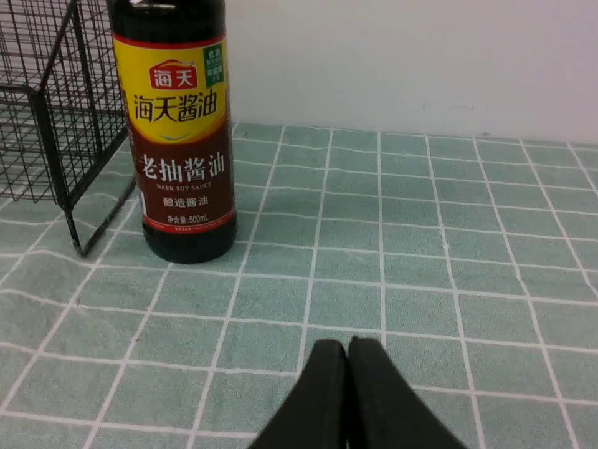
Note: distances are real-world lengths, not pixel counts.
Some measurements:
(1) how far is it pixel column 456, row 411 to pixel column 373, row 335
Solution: ~2.6 in
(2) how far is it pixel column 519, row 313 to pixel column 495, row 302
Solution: ~0.6 in
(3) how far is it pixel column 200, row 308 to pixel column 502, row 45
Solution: ~14.6 in
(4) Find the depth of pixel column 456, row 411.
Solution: ~11.6 in
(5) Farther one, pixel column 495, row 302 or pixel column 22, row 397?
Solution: Pixel column 495, row 302
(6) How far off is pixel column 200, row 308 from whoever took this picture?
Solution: ~14.0 in
